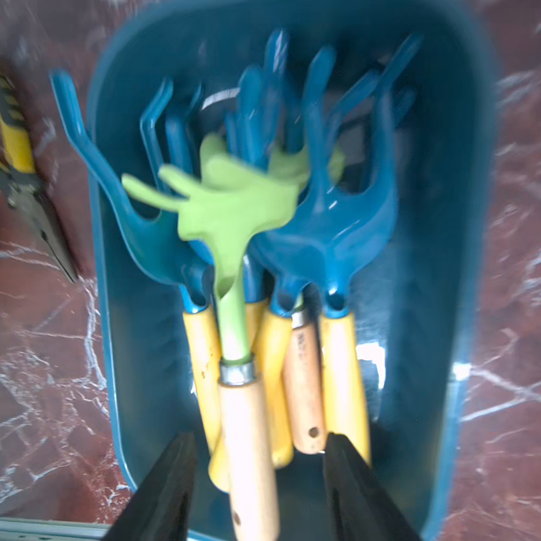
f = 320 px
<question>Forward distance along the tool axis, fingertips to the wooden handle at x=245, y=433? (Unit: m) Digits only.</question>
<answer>0.037</answer>
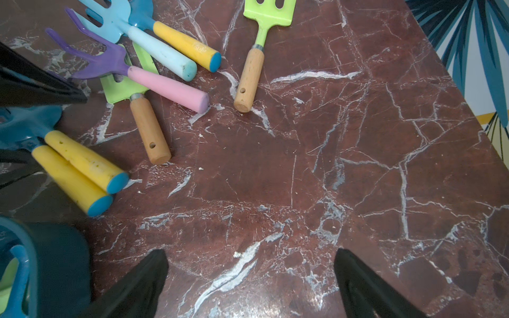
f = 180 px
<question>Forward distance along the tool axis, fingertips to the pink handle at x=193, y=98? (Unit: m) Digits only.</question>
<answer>0.159</answer>
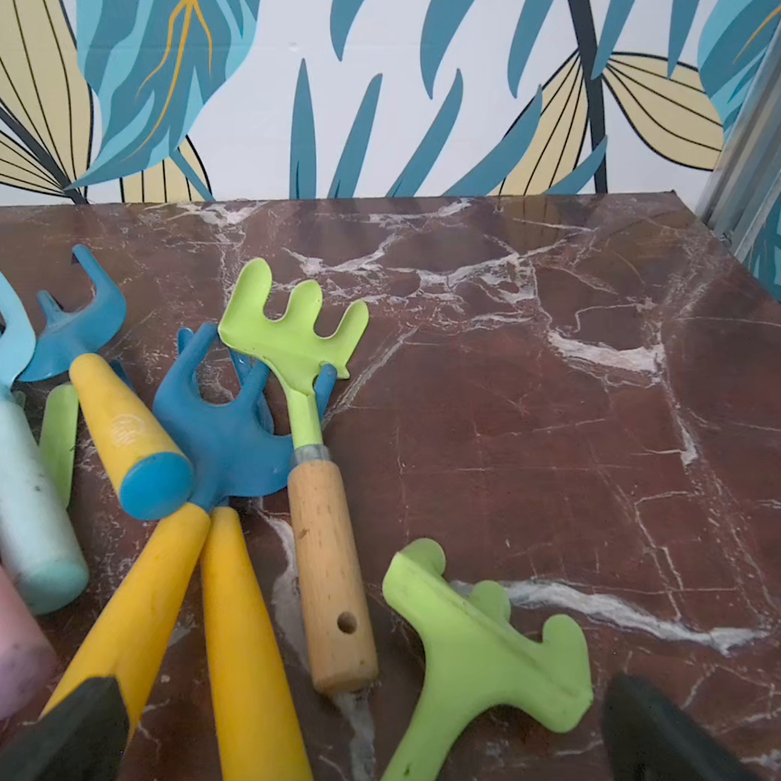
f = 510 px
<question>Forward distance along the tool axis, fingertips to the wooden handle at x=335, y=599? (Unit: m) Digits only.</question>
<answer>0.071</answer>
